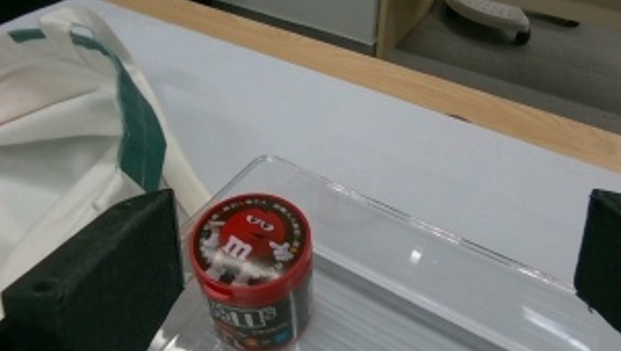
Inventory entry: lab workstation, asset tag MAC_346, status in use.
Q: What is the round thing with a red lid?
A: A tub of M&M's candy
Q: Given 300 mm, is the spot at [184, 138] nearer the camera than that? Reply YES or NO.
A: NO
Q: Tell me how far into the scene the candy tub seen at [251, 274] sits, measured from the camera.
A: 222 mm
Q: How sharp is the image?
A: The image is somewhat soft and grainy.
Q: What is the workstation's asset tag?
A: The workstation's asset tag is MAC_346.
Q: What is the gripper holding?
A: Nothing
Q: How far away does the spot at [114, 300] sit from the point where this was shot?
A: 71 mm
